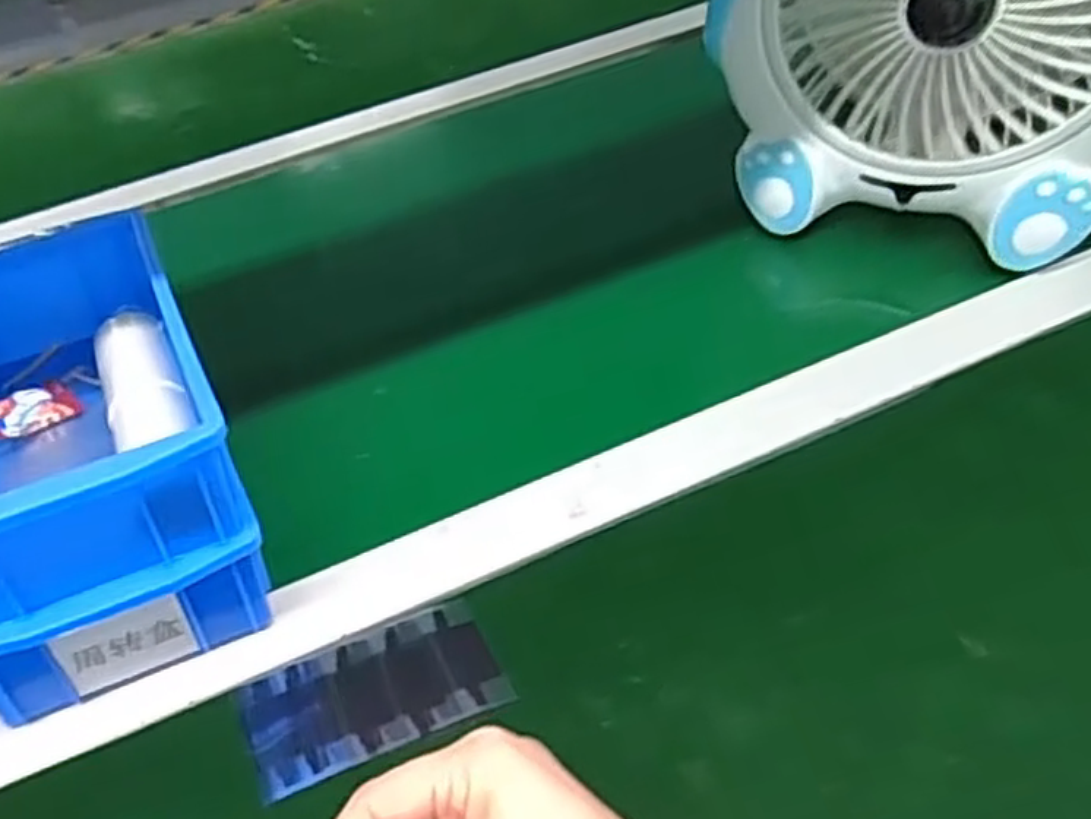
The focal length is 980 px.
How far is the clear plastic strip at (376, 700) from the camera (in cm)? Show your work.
Edge pixels: (249, 747), (490, 645)
Physical span ≈ 11.0 cm
Span in pixels = sqrt((490 - 249)^2 + (747 - 645)^2) = 262 px
Depth = focal length * physical span / span in pixels = 980 * 11.0 / 262 = 41.1 cm
